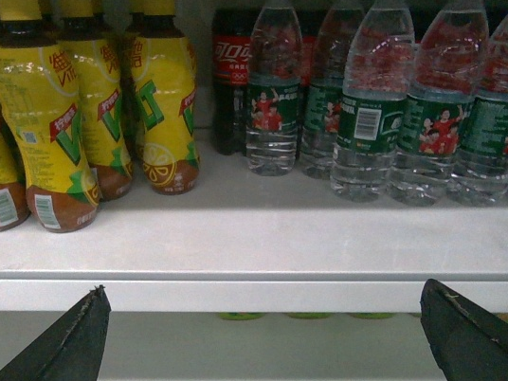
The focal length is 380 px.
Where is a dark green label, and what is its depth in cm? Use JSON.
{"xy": [370, 122], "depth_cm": 38.4}
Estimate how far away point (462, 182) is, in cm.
41.9
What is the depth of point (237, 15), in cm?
45.2
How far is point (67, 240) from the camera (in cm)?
37.0
